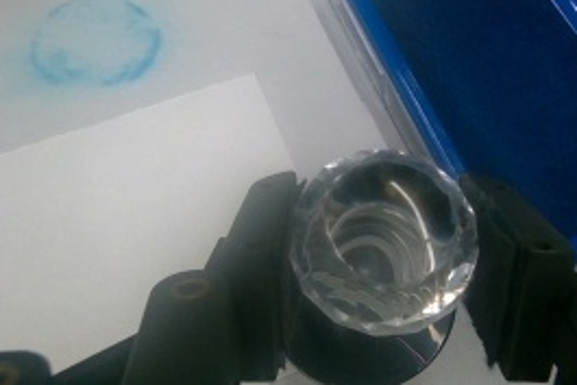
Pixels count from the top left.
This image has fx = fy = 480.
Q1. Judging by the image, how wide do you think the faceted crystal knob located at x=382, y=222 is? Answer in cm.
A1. Around 3cm across.

